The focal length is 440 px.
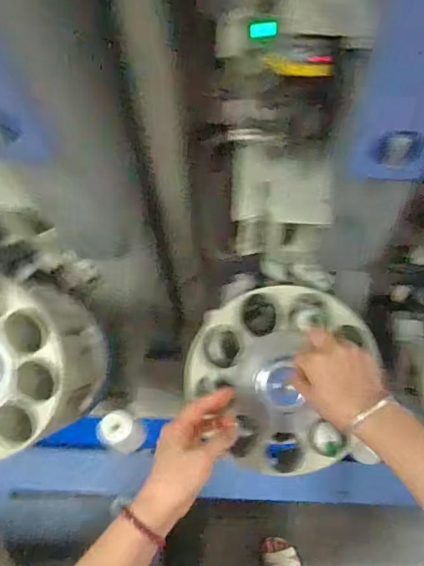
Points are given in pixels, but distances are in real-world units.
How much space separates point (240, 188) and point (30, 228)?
1.160 feet

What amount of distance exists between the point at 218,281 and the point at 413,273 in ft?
1.26

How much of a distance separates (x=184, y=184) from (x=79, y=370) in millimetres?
382

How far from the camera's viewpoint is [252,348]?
1.900 ft

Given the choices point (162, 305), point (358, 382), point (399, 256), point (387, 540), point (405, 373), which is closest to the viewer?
point (358, 382)

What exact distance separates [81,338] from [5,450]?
0.20 m

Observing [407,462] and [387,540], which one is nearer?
[407,462]

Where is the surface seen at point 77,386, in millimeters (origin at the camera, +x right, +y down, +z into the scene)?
(-208, 168, 716)

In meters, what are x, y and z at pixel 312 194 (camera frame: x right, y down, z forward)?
(0.147, -0.120, 0.655)

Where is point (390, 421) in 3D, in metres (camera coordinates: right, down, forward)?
(0.175, 0.135, 0.399)

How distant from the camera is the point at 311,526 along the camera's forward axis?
3.829 ft

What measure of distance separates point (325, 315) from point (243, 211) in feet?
0.71

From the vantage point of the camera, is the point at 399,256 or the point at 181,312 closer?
the point at 399,256

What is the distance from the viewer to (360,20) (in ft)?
1.52

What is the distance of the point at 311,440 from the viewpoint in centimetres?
55.6

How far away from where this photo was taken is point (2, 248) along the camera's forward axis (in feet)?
2.83

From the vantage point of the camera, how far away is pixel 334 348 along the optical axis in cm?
44.8

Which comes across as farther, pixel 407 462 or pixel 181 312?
pixel 181 312

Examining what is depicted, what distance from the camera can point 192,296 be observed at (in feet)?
3.06

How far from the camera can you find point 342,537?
1.11 metres

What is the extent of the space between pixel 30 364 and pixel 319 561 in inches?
40.17

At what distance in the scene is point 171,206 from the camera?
883 millimetres

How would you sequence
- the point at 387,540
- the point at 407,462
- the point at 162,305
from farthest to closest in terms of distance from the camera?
the point at 387,540 → the point at 162,305 → the point at 407,462
